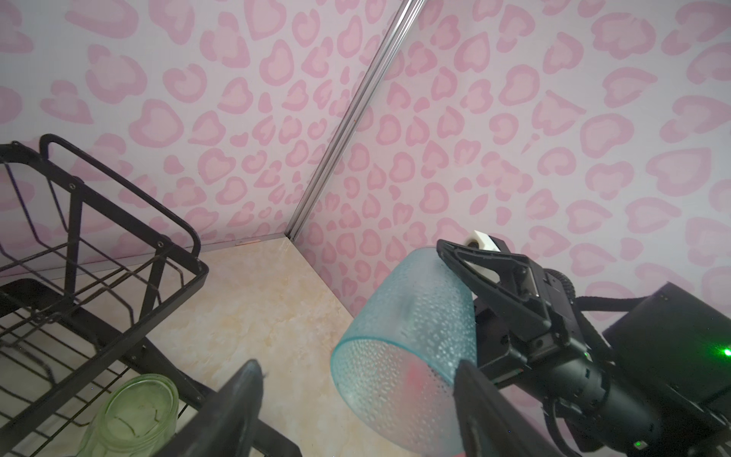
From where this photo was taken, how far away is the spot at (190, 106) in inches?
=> 16.2 inches.
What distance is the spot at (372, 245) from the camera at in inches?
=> 28.0 inches.
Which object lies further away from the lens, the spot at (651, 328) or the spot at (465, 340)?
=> The spot at (651, 328).
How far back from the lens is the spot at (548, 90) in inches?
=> 18.8 inches.
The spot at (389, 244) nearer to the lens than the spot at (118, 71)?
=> No.
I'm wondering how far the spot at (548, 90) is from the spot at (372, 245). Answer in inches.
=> 19.2 inches.
